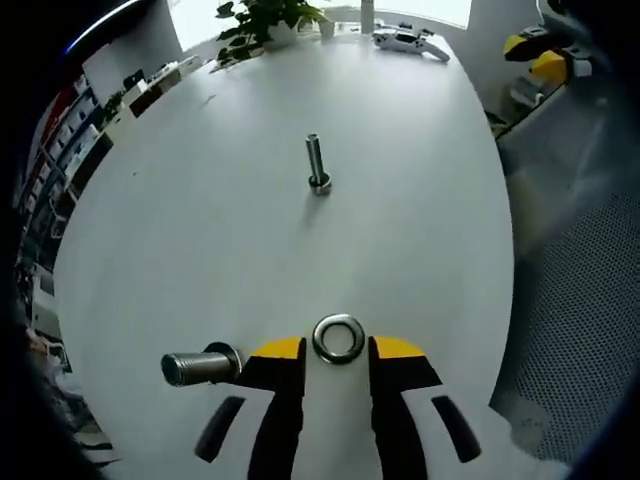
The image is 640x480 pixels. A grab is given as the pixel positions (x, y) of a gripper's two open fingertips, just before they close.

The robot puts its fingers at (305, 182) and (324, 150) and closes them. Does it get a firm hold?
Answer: Yes

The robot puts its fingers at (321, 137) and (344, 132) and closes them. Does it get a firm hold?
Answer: No

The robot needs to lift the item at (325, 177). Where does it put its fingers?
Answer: [[303, 169], [330, 162]]

